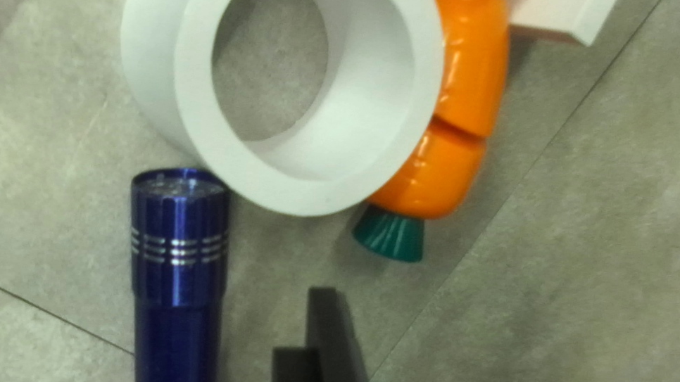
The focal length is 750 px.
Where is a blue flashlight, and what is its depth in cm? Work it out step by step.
Pixel: (177, 336)
Edge pixels: (134, 328), (219, 328)
Size in pixels = 219 - 134 = 85 px
True size: about 2.2 cm
Depth = focal length * true size / size in pixels = 750 * 2.2 / 85 = 19.4 cm
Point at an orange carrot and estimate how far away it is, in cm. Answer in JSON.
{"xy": [475, 57], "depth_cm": 18.6}
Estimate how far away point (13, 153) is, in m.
0.18
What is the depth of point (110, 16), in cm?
17.7
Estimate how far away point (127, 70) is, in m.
0.18
